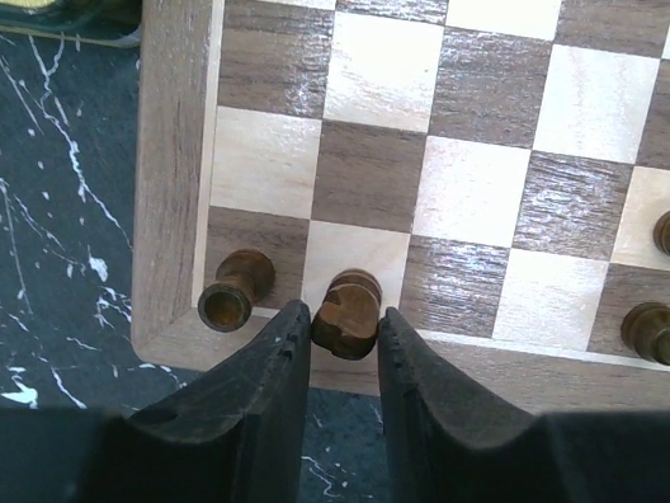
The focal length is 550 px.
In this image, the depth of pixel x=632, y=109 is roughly 15.2 centimetres.
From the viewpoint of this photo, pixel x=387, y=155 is 15.9 centimetres away.
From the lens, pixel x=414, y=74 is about 15.4 centimetres away.
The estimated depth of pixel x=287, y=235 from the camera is 16.7 centimetres.
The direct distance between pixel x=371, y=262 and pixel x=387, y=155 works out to 3.2 centimetres.
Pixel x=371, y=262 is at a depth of 16.8 centimetres.
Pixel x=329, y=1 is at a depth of 15.0 centimetres.
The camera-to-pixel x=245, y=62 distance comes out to 15.5 centimetres.
